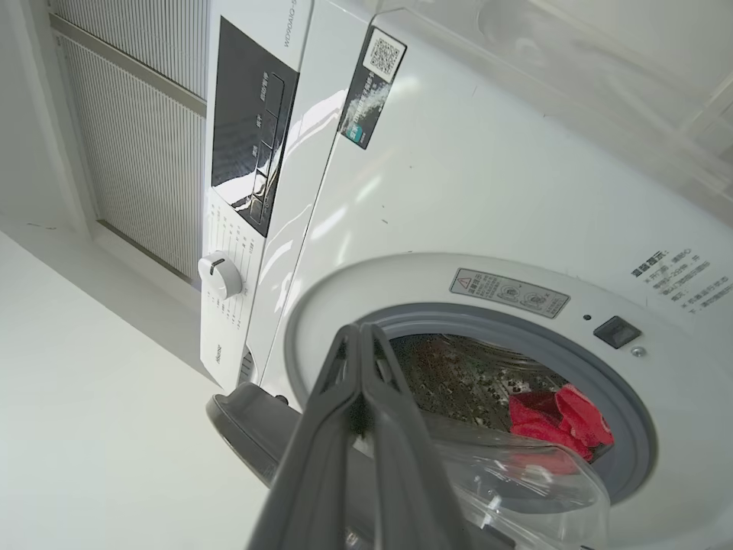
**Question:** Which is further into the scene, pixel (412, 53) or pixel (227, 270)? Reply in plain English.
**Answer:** pixel (227, 270)

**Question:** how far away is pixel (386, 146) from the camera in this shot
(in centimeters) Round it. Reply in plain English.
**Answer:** Depth: 23 cm.

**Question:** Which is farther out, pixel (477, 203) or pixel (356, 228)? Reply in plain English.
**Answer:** Pixel (356, 228) is the more distant one.

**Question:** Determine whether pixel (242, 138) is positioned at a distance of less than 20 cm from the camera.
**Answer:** no

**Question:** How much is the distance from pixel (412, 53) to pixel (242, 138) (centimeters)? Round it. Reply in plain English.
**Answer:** The distance is about 14 cm.

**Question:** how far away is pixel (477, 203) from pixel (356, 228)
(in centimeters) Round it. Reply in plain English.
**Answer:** They're about 9 cm apart.

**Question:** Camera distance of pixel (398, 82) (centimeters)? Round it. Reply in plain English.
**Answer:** 21 cm, roughly.

